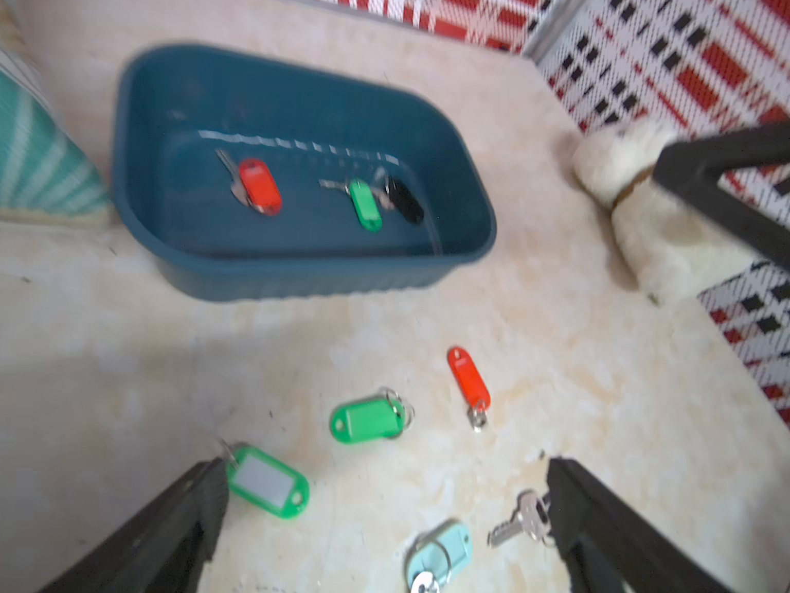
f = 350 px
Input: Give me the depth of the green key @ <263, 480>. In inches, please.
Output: 7.5 inches
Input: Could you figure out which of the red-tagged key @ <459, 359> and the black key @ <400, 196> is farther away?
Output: the black key
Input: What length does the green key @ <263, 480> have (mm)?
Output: 49 millimetres
